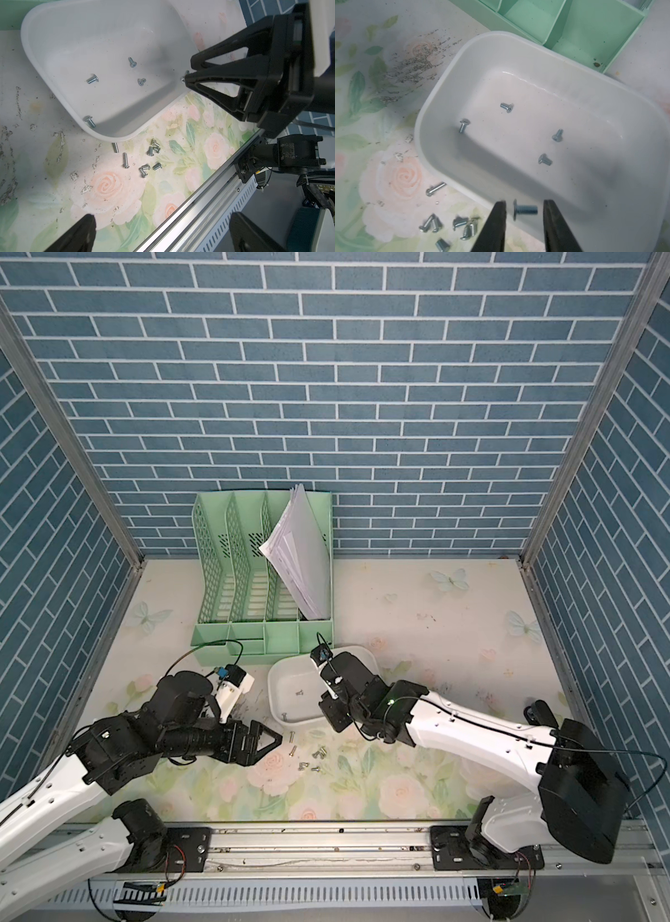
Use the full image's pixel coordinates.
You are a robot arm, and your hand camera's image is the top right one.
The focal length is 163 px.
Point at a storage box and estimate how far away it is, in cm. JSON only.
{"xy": [442, 114], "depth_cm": 19.6}
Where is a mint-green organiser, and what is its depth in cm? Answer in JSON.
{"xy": [537, 1], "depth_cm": 24.2}
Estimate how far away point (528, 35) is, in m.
0.20
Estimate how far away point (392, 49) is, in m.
0.26
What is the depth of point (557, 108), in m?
0.23
